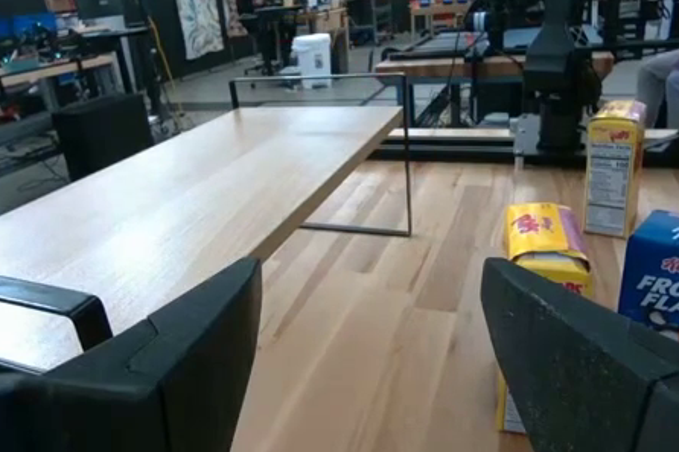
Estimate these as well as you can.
1. Which horizontal direction in the frame should the gripper slide to line up with the yellow box located at column 615, row 128?
Right
2. Would moving the gripper ahead by 0.55 metres leave its fingertips short of the yellow box located at column 615, row 128? Answer yes or no.
No
